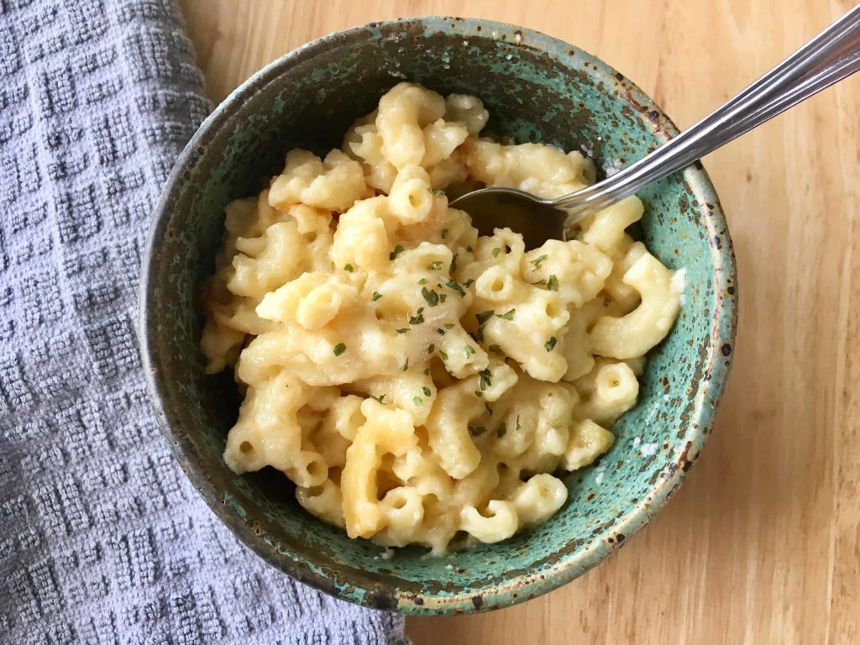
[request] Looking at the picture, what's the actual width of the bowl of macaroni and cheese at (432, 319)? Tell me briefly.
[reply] Approximately 0.142 meters.
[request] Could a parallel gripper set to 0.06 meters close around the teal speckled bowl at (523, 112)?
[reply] Nope.
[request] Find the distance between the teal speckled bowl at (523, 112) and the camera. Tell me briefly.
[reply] Approximately 0.327 meters.
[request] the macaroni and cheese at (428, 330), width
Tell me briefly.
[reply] Maybe 0.107 meters.
